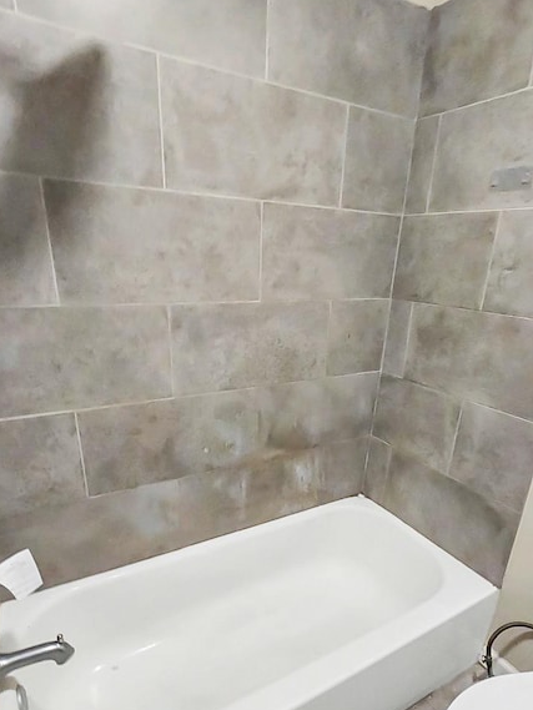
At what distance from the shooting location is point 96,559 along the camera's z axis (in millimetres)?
1356

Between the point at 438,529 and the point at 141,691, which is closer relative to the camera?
the point at 141,691

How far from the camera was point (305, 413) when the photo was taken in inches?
64.1

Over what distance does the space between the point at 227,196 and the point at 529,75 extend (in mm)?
872

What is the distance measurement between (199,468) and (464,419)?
3.07 feet

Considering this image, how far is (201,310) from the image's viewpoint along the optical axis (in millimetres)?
1366

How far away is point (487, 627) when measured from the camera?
1331 millimetres

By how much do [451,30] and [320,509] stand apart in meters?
1.71

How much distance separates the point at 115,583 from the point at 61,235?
3.48ft

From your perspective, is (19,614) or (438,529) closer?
(19,614)

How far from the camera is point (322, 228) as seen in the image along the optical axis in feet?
4.93

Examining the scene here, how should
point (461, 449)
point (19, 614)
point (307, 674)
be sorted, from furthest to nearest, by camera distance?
point (461, 449)
point (19, 614)
point (307, 674)

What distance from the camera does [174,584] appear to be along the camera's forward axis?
1446mm

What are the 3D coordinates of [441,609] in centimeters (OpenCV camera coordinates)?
(55, 81, 121)

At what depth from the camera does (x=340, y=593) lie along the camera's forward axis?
163 centimetres

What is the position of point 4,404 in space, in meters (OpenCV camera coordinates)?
(-0.68, 0.15, 1.16)

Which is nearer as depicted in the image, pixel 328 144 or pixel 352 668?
pixel 352 668

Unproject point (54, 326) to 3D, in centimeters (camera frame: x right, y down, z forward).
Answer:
(-55, -6, 119)

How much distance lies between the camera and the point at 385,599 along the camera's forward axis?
157 centimetres

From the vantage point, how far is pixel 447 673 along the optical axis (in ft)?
4.17

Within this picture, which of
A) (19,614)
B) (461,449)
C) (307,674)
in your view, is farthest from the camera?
(461,449)

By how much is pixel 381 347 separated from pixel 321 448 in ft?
1.57

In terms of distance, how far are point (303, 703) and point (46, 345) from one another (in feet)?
3.67
